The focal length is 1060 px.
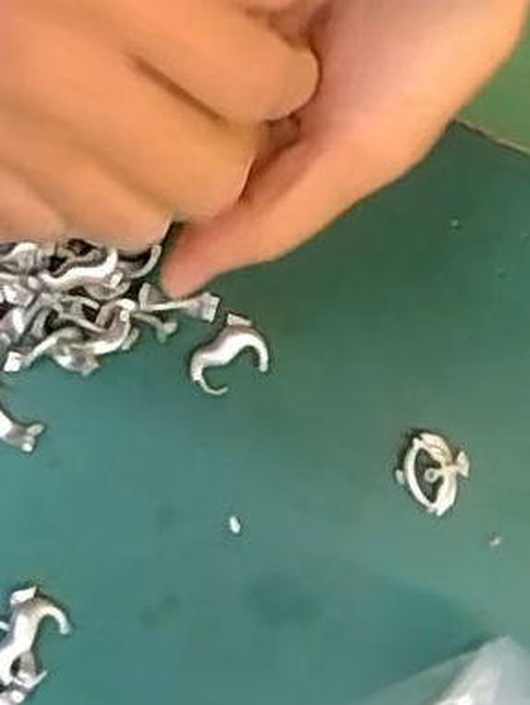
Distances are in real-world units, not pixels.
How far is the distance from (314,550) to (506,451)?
54mm

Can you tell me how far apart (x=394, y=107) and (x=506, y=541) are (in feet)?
0.406

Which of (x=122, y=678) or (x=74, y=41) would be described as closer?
(x=74, y=41)

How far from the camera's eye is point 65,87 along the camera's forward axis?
176mm

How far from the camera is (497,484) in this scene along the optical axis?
0.913ft

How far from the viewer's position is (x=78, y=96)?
0.583 ft

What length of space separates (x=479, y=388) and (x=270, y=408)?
54 mm

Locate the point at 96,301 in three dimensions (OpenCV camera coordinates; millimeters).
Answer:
(-43, -13, 272)

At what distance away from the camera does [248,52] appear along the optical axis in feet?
0.596

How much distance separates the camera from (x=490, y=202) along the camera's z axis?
28.0 cm

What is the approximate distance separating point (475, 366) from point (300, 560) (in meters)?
0.066

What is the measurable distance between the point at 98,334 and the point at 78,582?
6.0cm

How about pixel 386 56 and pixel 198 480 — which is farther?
pixel 198 480

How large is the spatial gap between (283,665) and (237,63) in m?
0.157

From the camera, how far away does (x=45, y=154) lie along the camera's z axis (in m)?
0.190

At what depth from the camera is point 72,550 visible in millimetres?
273

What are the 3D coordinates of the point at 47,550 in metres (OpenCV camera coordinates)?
(-0.054, 0.048, 0.273)

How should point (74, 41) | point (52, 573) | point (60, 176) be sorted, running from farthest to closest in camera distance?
point (52, 573) > point (60, 176) > point (74, 41)

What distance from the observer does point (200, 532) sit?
0.277 metres

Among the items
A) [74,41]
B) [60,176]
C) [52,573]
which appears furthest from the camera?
[52,573]

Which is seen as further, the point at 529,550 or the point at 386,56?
the point at 529,550

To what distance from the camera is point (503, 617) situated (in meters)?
0.278

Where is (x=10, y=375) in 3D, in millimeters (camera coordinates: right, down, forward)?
(-65, 5, 271)
